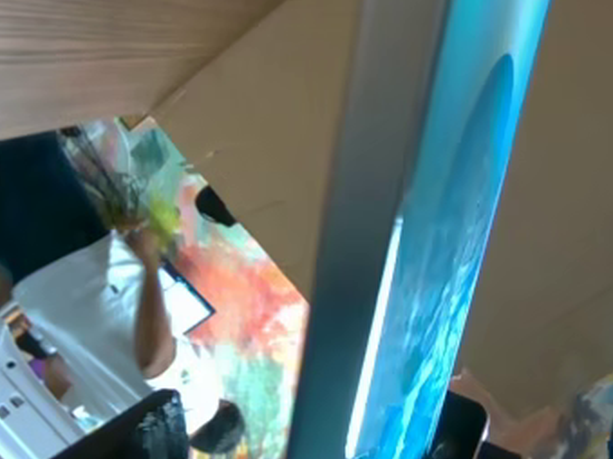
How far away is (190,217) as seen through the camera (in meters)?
2.580

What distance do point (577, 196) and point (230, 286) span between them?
6.472ft

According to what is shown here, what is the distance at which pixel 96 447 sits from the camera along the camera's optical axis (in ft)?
0.251

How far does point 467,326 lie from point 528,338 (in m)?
0.108

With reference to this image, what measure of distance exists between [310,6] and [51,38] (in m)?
0.417

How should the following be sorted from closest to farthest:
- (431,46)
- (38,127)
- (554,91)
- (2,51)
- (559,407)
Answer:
(431,46)
(2,51)
(38,127)
(554,91)
(559,407)

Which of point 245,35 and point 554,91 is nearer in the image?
point 554,91

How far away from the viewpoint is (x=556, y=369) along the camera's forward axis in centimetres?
95.8

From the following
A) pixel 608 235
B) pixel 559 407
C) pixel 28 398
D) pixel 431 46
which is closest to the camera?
pixel 431 46

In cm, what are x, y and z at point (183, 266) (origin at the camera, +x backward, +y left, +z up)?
(-265.9, 51.4, -15.7)

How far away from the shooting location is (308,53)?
876 mm

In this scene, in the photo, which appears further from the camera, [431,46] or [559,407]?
[559,407]

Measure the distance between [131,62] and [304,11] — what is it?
0.273 m

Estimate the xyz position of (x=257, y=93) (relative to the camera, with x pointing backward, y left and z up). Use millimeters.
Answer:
(-915, 71, 210)

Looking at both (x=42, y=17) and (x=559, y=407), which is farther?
(x=559, y=407)

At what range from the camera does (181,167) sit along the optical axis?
2513 millimetres

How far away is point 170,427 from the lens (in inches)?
3.71

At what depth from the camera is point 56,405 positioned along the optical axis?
19.04 inches

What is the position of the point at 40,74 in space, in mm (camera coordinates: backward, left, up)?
(-600, 249, 148)

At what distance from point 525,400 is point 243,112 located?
2.227 ft

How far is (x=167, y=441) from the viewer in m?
0.092

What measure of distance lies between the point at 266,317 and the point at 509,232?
74.53 inches

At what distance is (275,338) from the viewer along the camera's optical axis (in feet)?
8.905
